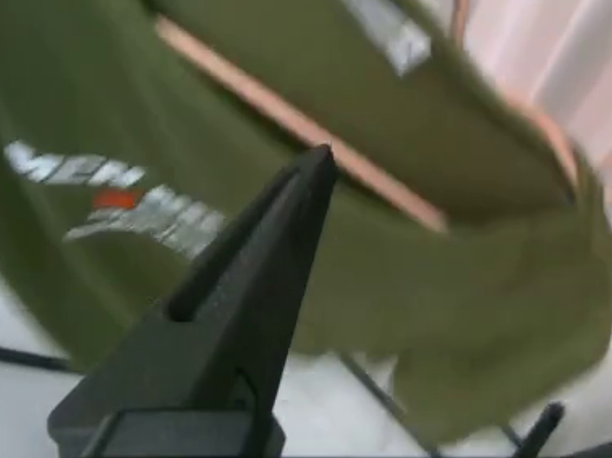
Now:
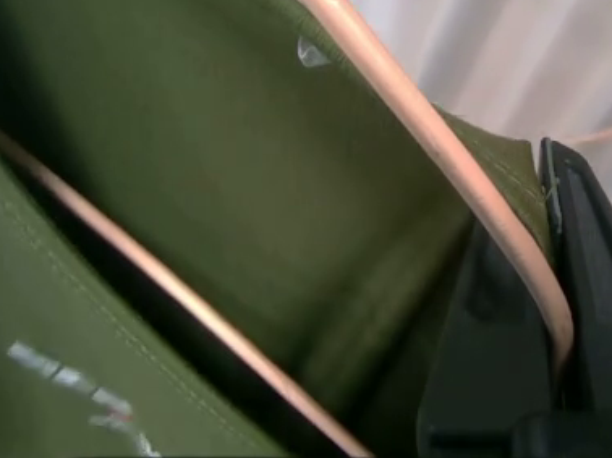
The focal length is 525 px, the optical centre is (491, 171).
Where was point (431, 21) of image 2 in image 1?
[580, 4]
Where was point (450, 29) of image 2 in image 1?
[599, 13]
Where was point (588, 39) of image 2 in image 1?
out of view
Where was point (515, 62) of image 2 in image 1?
out of view
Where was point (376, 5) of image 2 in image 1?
out of view
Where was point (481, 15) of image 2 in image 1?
out of view
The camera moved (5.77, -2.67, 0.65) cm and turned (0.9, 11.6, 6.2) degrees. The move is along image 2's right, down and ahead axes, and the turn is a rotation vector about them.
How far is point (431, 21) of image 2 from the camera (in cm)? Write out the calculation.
In image 1: (580, 4)
Lens distortion: small
Without the rotation = (580, 4) rotated by (-0.9, -11.6, -6.2) degrees = (455, 12)
Shift in x = 455 - 431 = 24 px
Pixels from centre = 455 - 491 = -36 px
Depth = (focal length * move right - pixels from centre * move ahead) / shift = (525 * 5.77 - (-36) * 0.65) / 24 = (3029.25 - (-23.4)) / 24 = 3052.65 / 24 = 127.2 cm
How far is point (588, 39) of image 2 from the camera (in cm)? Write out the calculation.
In image 1: out of view, so can't triangulate
Depth: about 110.4 cm
